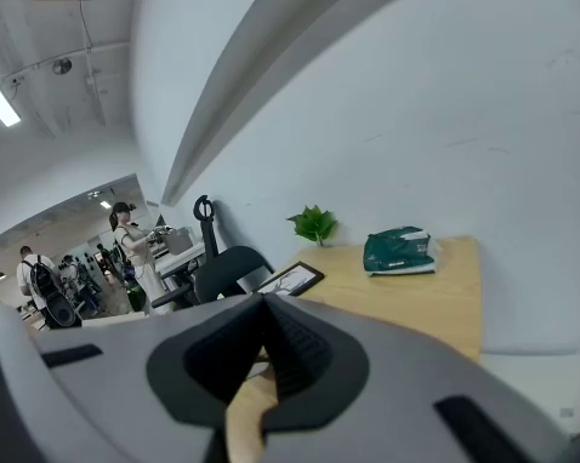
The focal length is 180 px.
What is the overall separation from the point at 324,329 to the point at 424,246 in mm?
430

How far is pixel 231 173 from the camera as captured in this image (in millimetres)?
968

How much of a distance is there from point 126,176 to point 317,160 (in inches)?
129.10

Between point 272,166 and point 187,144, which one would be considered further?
point 187,144

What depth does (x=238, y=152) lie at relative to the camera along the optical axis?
32.71 inches

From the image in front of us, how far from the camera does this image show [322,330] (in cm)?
7.2

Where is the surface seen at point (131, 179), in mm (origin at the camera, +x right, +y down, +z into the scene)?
(-2827, -855, 2468)

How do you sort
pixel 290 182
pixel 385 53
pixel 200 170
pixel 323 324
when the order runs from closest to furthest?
pixel 323 324 → pixel 385 53 → pixel 290 182 → pixel 200 170

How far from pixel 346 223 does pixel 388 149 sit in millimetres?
280

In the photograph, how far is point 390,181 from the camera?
0.47m

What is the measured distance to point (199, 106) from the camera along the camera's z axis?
616mm

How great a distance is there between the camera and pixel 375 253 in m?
0.44

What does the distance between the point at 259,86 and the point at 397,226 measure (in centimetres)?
68.1

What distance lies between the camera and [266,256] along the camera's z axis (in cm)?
113.7

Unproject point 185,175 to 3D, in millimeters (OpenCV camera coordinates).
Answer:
(-1019, -535, 1541)

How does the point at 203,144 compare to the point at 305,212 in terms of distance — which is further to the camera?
the point at 203,144

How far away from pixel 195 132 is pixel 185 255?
4.338 feet

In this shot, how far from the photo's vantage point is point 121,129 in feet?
6.92

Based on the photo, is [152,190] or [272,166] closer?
[272,166]

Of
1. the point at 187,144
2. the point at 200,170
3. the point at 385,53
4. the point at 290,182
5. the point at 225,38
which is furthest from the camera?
the point at 200,170

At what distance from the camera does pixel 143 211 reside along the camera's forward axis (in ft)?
15.95

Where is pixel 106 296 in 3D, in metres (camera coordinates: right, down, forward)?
(-4.985, 2.052, 3.561)

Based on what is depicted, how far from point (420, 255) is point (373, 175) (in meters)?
0.24
